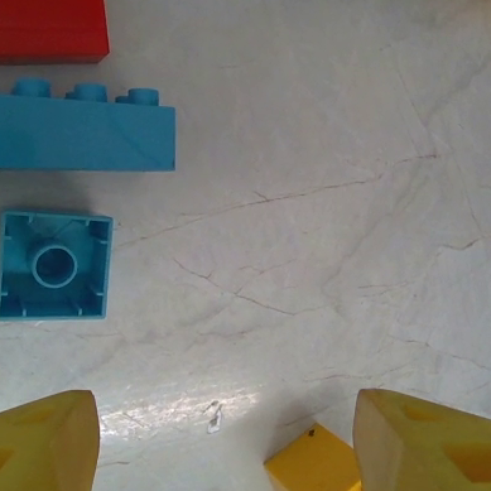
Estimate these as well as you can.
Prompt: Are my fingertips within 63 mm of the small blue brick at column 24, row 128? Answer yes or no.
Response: No.

